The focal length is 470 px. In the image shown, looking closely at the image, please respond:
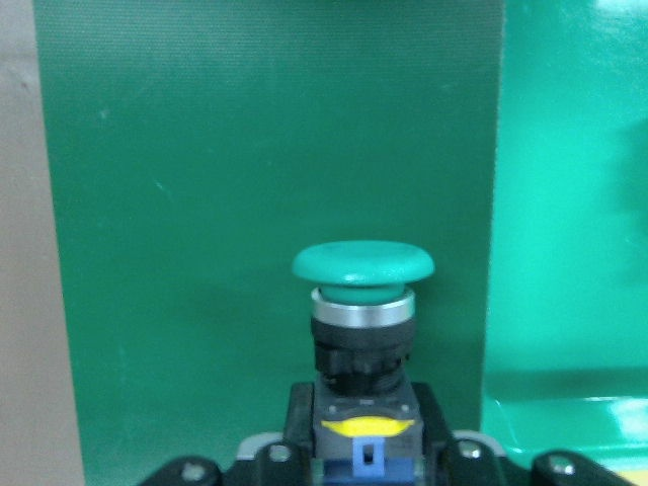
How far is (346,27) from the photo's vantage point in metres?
0.147

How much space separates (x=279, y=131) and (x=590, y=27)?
0.550 feet

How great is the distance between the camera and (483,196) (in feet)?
0.520

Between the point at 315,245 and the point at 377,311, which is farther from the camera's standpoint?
the point at 315,245

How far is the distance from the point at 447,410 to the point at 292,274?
0.077 metres

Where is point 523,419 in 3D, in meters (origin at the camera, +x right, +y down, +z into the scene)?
(0.100, 0.093, 0.241)

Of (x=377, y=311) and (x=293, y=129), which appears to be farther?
(x=293, y=129)

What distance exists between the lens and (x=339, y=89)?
15.0 cm

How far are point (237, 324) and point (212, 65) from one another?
8.6 cm

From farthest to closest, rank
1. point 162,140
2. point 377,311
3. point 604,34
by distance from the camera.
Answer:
1. point 604,34
2. point 162,140
3. point 377,311

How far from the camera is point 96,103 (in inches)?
5.80

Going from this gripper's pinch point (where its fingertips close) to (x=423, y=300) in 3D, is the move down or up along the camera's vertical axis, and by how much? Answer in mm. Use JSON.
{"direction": "up", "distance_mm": 39}

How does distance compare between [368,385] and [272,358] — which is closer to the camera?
[368,385]

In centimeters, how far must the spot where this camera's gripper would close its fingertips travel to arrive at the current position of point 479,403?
4.6

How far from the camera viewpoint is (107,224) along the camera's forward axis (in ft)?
0.505

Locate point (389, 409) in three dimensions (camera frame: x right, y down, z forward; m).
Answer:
(0.016, 0.046, 0.128)

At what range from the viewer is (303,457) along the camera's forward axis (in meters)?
0.110

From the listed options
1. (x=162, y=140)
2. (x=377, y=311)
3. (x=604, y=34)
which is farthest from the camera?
(x=604, y=34)

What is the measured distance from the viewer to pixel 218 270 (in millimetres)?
159

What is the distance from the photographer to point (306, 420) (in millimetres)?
128

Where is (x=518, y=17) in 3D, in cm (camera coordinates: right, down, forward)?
(8.8, -10.4, 21.7)

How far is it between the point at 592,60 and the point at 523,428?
0.604ft

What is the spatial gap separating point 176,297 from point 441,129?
10.5 centimetres

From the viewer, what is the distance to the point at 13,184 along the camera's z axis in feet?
0.727

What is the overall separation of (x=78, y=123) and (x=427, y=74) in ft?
0.369

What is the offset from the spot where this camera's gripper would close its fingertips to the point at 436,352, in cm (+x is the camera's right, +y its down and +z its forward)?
(2.8, -1.9, 0.9)

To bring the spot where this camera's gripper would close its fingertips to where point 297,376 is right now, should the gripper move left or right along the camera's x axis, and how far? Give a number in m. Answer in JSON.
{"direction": "left", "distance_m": 0.023}
